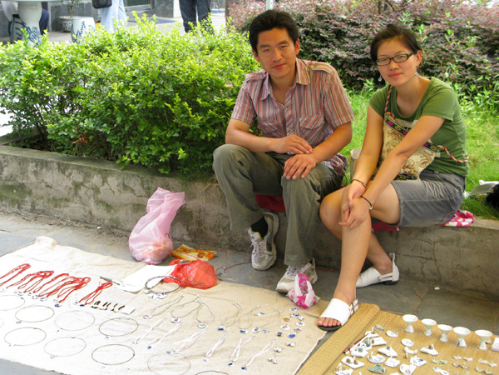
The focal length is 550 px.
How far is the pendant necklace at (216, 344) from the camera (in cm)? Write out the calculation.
Edge pixels: (227, 332), (204, 360)
Physical span: about 17.1 cm
Span in pixels = sqrt((227 - 204)^2 + (360 - 332)^2) = 36 px
Distance from the camera = focal length * physical span / span in pixels = 550 * 17.1 / 36 = 261.2 cm
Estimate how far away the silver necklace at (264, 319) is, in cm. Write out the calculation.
Edge pixels: (252, 319), (280, 319)
Physical span: about 14.3 cm
Span in pixels = 280 - 252 = 28 px
Distance from the camera = focal length * physical span / span in pixels = 550 * 14.3 / 28 = 280.9 cm
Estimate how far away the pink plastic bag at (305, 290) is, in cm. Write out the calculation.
Edge pixels: (297, 274), (313, 305)
Physical span: about 18.8 cm
Span in pixels = sqrt((313 - 297)^2 + (305 - 274)^2) = 35 px
Distance from the camera = focal length * physical span / span in pixels = 550 * 18.8 / 35 = 295.4 cm
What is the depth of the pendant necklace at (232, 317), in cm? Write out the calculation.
Edge pixels: (239, 303), (219, 330)
Physical span: about 17.6 cm
Span in pixels = sqrt((239 - 219)^2 + (330 - 303)^2) = 34 px
Distance from the camera = focal length * physical span / span in pixels = 550 * 17.6 / 34 = 284.7 cm
